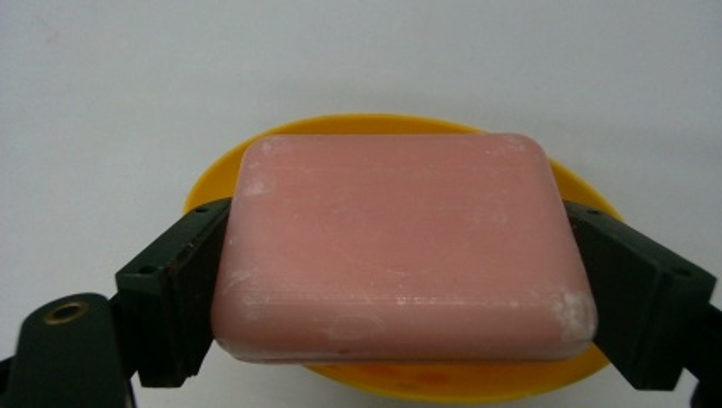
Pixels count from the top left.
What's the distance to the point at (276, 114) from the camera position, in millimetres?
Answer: The depth is 185 millimetres.
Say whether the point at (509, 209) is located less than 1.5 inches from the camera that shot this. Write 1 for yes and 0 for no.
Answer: 0
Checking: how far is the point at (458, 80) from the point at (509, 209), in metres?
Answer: I get 0.118 metres.
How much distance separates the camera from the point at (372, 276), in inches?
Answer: 2.8 inches from the camera.
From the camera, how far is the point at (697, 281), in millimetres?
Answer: The depth is 62 millimetres.
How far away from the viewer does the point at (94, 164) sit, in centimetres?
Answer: Roughly 19.2 centimetres.
